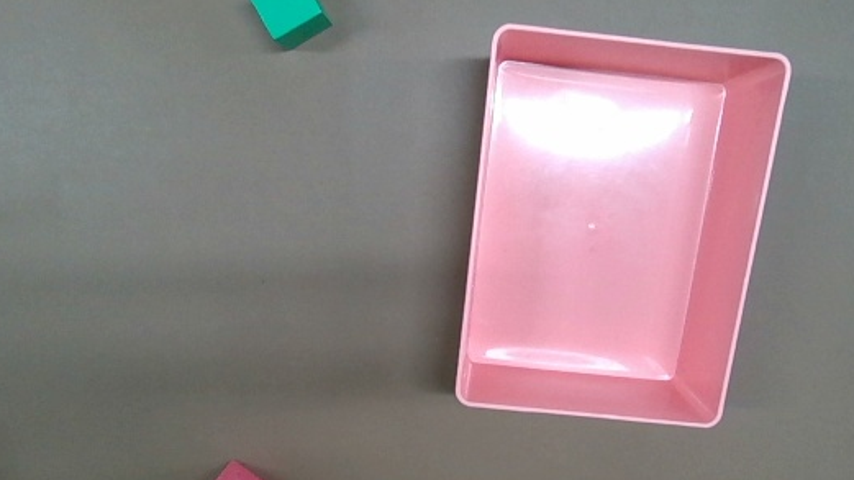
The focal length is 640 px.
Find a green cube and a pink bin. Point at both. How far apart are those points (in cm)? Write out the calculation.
Green cube: pixel (287, 7), depth ≈ 55.0 cm
Pink bin: pixel (626, 156), depth ≈ 62.1 cm
Offset across the image ≈ 33.4 cm
Depth offset = 62.1 - 55.0 = 7.1 cm
Distance = √(offset across the image² + depth offset²) = √(33.4² + 7.1²) = 34.1 cm
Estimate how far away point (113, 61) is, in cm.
60.4
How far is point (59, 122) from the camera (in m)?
0.618
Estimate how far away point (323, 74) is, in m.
0.605
